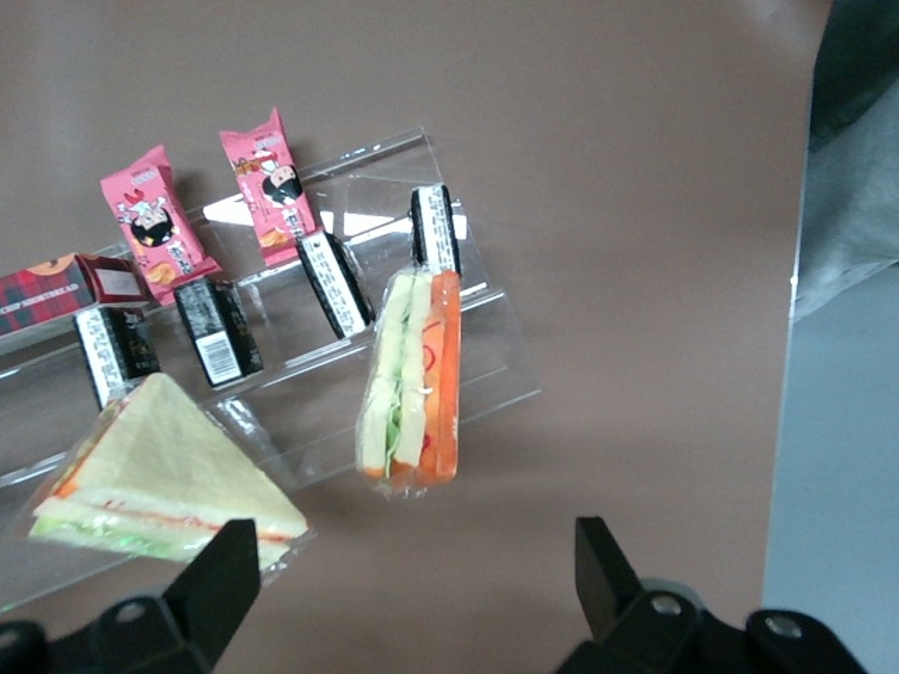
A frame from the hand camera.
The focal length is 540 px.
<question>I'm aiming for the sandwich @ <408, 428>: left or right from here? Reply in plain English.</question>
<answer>To center on the sandwich @ <408, 428>, the arm must translate left.</answer>
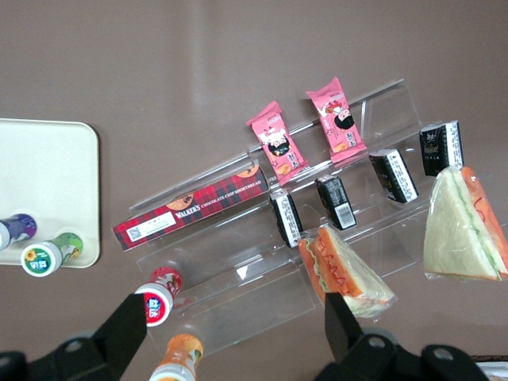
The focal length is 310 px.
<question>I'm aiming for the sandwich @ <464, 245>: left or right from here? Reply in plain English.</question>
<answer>To center on the sandwich @ <464, 245>, the arm must translate right.</answer>
